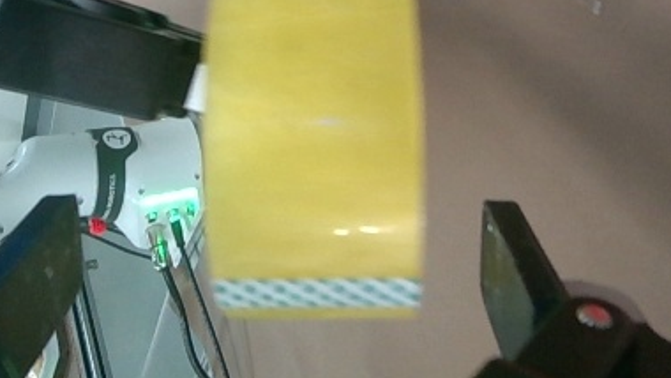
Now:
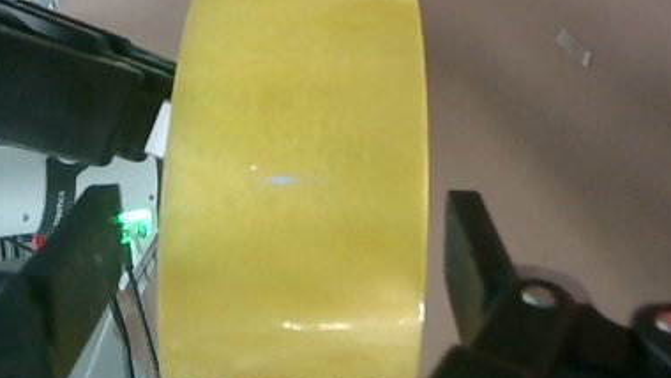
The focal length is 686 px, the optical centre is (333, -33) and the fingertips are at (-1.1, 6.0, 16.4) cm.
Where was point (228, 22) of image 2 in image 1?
out of view
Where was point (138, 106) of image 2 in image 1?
[177, 68]
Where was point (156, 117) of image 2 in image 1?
[192, 77]
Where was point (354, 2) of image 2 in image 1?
out of view
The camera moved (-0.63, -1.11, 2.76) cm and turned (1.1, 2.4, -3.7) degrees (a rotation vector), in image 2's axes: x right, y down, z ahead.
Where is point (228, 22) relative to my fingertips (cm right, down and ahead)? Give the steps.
Match in image 1: out of view, so can't triangulate
Depth by eye ≈ 15.3 cm
Right of the camera = (x − centre x) × depth ÷ focal length = (228 − 333) × 15.3 ÷ 686 = -2.3 cm
Down from the camera = (y − centre y) × depth ÷ focal length = (22 − (-33)) × 15.3 ÷ 686 = 1.2 cm
From the fingertips = (right, down, depth) − fingertips = (-2.3, 1.2, 15.3) − (-1.1, 6.0, 16.4) = (-1.2, -4.8, -1.1) cm
Is that point where the fingertips would close? no
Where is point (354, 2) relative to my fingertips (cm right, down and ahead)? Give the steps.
Match in image 1: out of view, so can't triangulate
Depth by eye ≈ 15.8 cm
Right of the camera = (x − centre x) × depth ÷ focal length = (354 − 333) × 15.8 ÷ 686 = 0.5 cm
Down from the camera = (y − centre y) × depth ÷ focal length = (2 − (-33)) × 15.8 ÷ 686 = 0.8 cm
From the fingertips = (right, down, depth) − fingertips = (0.5, 0.8, 15.8) − (-1.1, 6.0, 16.4) = (1.6, -5.2, -0.6) cm
Is that point where the fingertips would close? no
